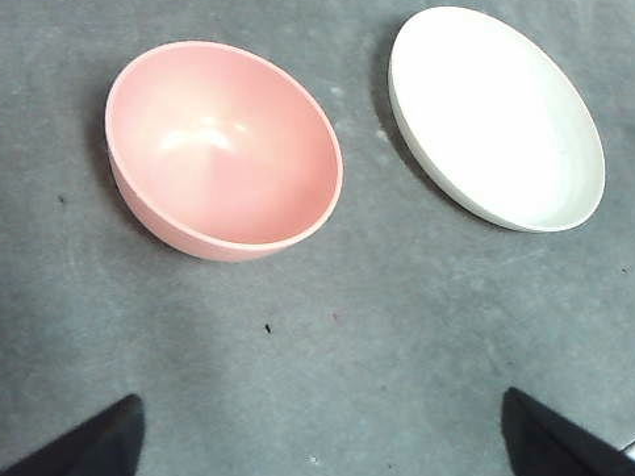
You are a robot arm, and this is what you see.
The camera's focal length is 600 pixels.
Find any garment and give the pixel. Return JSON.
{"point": null}

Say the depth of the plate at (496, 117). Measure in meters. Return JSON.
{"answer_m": 0.489}

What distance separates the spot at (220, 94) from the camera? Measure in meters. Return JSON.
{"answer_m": 0.339}

